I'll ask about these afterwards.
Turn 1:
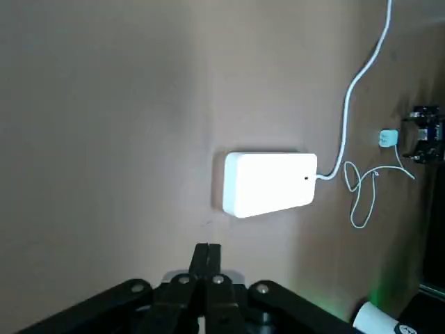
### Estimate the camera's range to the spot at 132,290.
The spot at 132,290 sits about 10.1 cm away.

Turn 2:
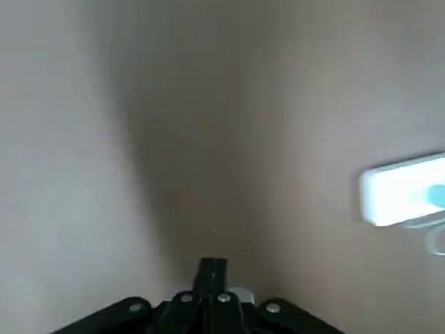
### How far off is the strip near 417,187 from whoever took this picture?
Maybe 44.6 cm.

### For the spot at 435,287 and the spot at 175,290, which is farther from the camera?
The spot at 435,287.

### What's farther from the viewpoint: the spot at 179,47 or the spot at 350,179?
The spot at 350,179 is more distant.

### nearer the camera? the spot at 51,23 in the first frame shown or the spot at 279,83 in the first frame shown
Going with the spot at 51,23 in the first frame shown.

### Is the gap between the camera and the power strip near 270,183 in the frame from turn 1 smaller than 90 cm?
Yes

